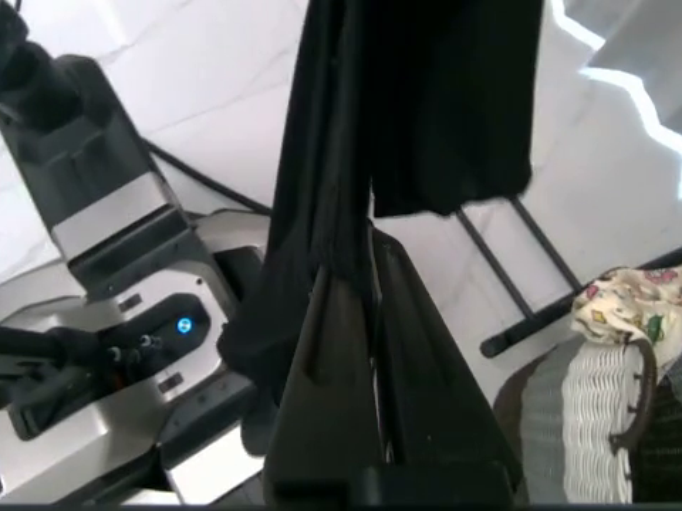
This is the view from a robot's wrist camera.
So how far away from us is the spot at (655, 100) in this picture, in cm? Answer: 124.9 cm.
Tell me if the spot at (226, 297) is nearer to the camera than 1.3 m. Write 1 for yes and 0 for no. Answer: 1
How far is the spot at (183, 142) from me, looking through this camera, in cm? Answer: 114.2 cm.
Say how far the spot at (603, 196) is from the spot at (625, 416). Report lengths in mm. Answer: 788 mm.
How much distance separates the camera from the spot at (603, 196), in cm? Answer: 118.9 cm.
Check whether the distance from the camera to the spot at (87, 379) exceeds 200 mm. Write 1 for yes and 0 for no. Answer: 1
